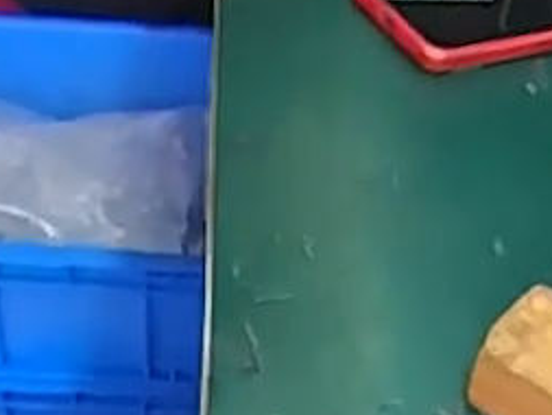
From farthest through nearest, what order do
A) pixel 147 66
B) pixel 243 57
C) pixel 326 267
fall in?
pixel 147 66 > pixel 243 57 > pixel 326 267

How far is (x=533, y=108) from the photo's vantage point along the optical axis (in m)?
0.53

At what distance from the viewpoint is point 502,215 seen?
0.47 m

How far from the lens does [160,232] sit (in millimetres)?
854

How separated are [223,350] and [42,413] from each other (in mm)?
483

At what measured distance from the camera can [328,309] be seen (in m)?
0.42

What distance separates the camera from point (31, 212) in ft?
2.80

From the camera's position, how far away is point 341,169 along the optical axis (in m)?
0.49

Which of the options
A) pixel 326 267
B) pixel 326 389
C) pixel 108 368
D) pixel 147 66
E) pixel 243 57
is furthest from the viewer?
pixel 147 66

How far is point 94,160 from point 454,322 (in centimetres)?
56.6

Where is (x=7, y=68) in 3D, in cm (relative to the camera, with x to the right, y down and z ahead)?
(-20.0, -10.3, 98.4)

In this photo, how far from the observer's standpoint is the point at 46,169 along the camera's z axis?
3.086 feet

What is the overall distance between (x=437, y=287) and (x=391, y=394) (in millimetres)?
55

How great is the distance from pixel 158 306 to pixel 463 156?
0.34 m

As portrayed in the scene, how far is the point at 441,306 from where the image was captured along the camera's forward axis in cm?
42.1

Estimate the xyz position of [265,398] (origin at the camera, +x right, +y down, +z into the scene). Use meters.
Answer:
(-0.003, 0.058, 0.389)

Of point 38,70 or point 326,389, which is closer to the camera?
point 326,389

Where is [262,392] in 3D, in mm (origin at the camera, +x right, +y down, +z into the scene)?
(-4, 56, 392)

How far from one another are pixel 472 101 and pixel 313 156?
8.2 centimetres

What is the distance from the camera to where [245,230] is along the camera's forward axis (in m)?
0.46

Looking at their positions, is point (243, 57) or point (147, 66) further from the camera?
point (147, 66)

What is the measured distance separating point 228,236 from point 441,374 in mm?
99

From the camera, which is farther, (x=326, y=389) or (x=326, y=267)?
(x=326, y=267)
